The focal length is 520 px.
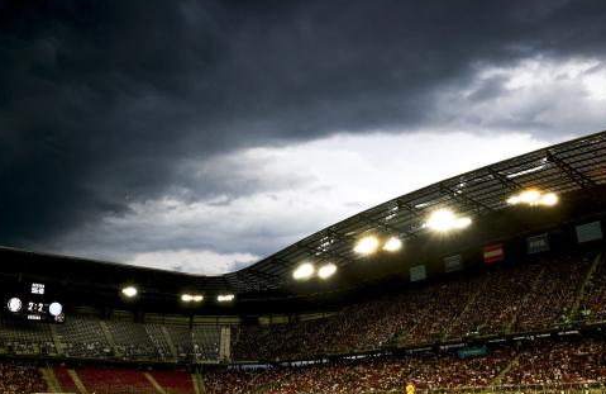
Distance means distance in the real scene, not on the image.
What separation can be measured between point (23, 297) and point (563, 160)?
209 ft

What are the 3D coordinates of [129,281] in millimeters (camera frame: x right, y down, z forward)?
(-25238, 12367, 73985)

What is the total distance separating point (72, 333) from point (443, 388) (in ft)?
165

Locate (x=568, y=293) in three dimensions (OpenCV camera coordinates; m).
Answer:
(25.24, 9.17, 50.05)

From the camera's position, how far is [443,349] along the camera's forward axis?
186 feet

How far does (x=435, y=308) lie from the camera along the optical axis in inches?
2434

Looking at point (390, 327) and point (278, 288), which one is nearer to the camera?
point (390, 327)

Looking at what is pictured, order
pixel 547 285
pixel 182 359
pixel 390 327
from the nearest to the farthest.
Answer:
1. pixel 547 285
2. pixel 390 327
3. pixel 182 359

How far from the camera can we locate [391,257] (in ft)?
222

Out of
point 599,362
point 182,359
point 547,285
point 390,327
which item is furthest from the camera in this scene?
point 182,359

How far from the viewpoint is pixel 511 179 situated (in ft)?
149

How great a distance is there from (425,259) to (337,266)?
11.4 m

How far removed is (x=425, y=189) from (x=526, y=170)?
28.2 ft

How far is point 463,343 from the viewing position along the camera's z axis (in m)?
54.2

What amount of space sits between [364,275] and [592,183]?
109 ft

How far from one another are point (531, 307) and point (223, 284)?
1726 inches

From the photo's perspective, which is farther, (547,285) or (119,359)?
(119,359)

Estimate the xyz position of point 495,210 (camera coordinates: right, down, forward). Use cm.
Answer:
(1943, 143, 5301)

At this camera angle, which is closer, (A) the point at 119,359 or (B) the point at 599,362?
(B) the point at 599,362

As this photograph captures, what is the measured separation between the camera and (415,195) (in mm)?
49449

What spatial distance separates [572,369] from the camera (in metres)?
42.7

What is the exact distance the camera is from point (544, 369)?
44.4 meters

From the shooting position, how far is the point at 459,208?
52712mm
